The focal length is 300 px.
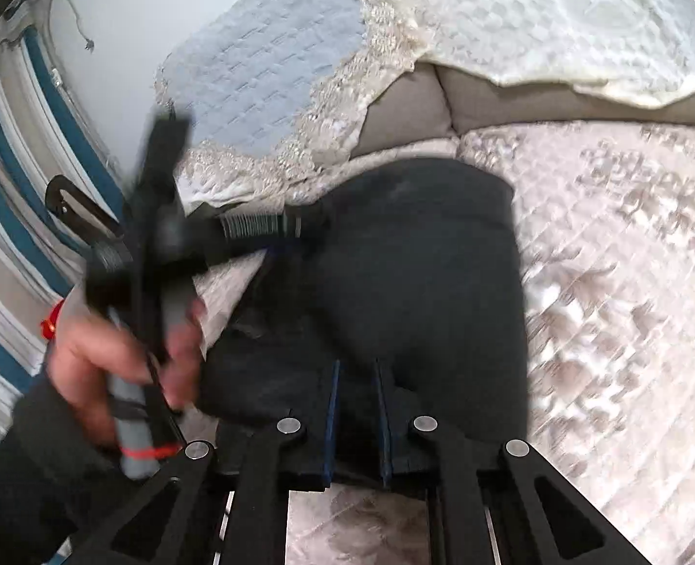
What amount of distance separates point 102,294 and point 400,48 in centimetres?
54.0

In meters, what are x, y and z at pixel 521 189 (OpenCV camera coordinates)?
(0.196, -0.108, 0.290)

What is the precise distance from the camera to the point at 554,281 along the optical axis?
0.616 ft

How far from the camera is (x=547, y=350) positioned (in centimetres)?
15.5

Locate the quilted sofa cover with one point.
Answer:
[638, 267]

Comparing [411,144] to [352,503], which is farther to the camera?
[411,144]

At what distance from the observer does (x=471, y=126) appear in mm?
471

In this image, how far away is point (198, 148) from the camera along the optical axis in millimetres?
644

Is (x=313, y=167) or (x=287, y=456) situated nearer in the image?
(x=287, y=456)

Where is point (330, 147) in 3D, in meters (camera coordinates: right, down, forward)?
(-0.032, -0.254, 0.529)

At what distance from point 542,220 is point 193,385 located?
0.31m

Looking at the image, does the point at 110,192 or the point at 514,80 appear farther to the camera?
the point at 110,192

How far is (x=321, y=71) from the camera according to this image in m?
0.45

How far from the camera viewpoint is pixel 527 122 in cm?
39.6

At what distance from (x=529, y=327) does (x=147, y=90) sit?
146.3 centimetres

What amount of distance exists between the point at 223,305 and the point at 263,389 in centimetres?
25.2

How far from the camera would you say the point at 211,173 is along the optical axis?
2.149 feet

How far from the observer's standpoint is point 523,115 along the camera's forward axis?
0.39 meters
